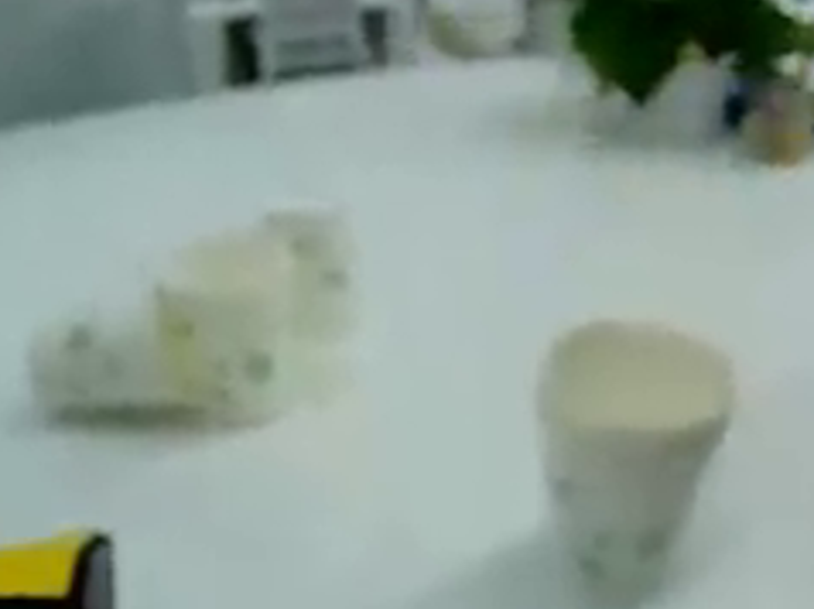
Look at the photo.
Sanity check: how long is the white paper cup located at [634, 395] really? 9.3 cm
